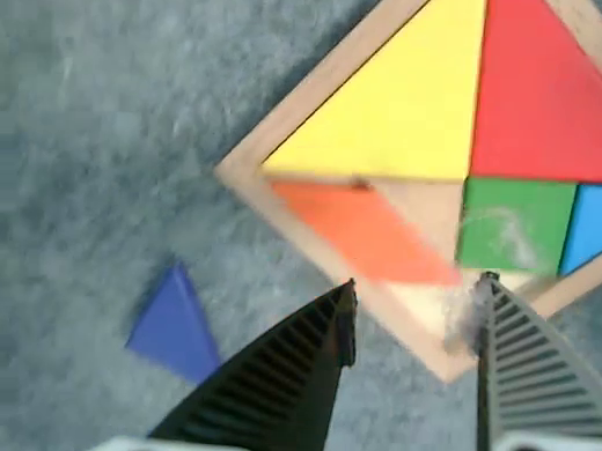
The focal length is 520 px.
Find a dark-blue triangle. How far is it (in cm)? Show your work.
Pixel: (175, 319)
Endpoints: (142, 298), (213, 337)
Size in the image = √((213 - 142)² + (337 - 298)²) = 81 px
Real size ≈ 3.3 cm
Distance from the camera = focal length · real size / size in the image = 520 · 3.3 / 81 = 21.2 cm
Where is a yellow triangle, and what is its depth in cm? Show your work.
Pixel: (404, 95)
Endpoints: (373, 56), (471, 156)
Size in the image = √((471 - 373)² + (156 - 56)²) = 140 px
Real size ≈ 4.3 cm
Distance from the camera = focal length · real size / size in the image = 520 · 4.3 / 140 = 16.0 cm
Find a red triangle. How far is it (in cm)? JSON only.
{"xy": [556, 95], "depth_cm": 15.8}
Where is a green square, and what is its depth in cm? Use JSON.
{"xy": [514, 222], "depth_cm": 17.5}
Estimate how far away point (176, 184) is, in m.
0.188
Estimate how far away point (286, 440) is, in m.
0.085
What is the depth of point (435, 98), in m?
0.160
